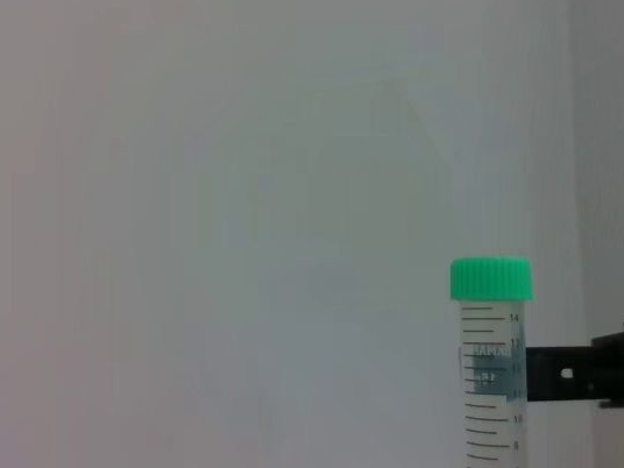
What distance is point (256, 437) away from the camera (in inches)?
15.72

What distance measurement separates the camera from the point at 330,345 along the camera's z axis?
44.1 cm

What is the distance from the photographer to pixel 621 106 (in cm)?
64.2

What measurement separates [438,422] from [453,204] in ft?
0.530

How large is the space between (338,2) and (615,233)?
34.8 cm

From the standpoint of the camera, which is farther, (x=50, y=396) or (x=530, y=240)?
(x=530, y=240)

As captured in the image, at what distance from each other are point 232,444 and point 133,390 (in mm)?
69

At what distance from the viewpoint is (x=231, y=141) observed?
1.304 feet

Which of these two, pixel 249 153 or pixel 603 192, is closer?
pixel 249 153

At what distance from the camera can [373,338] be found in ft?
1.537

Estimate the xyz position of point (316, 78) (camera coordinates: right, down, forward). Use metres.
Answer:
(0.003, -0.098, 0.446)

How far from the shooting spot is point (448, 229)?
533 mm

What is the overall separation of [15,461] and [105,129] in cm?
15.6

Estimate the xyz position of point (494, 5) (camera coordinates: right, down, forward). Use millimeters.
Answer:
(152, -191, 593)

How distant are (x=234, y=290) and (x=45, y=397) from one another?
4.41 inches

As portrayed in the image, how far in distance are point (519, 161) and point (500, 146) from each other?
3.1 cm

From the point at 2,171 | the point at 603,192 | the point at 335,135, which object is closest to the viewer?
the point at 2,171

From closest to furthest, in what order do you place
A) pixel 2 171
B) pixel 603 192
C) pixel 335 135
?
pixel 2 171 < pixel 335 135 < pixel 603 192

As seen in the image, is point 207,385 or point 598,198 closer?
point 207,385

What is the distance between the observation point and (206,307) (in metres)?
0.380

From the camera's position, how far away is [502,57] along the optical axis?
598mm

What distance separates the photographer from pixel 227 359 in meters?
0.388

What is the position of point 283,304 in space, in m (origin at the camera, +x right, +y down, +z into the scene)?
(-0.017, 0.041, 0.416)
